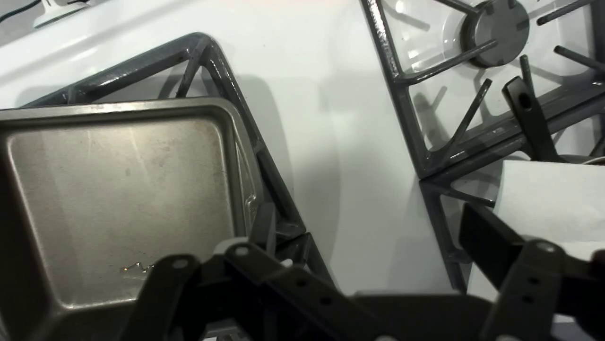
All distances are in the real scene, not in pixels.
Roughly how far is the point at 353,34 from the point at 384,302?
0.305 metres

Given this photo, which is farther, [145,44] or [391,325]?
[145,44]

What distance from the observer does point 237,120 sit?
0.270 metres

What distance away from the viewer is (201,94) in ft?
1.115

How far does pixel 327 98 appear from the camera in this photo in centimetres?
35.7

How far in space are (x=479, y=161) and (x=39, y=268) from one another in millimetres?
465

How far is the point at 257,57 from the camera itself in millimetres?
336

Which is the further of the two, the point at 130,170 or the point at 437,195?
the point at 437,195

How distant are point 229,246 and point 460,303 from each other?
0.237 feet

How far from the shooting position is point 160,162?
12.47 inches

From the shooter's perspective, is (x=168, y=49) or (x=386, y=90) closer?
(x=168, y=49)

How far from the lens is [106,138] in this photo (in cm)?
30.4

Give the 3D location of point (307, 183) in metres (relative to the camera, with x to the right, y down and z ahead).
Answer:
(0.003, 0.012, 0.380)

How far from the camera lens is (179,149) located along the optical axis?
316 millimetres

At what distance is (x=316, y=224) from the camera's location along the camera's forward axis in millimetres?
396

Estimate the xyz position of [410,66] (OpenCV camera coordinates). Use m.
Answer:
(0.112, -0.112, 0.365)

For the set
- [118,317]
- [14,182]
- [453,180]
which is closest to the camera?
[14,182]

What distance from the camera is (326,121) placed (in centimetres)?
36.3

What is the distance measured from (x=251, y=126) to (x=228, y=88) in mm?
42

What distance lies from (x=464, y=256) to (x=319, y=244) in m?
0.184

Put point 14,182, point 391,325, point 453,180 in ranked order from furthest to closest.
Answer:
point 453,180, point 14,182, point 391,325

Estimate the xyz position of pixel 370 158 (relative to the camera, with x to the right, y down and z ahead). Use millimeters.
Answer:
(73, -16, 383)

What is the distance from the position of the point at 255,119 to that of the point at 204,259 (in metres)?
0.151
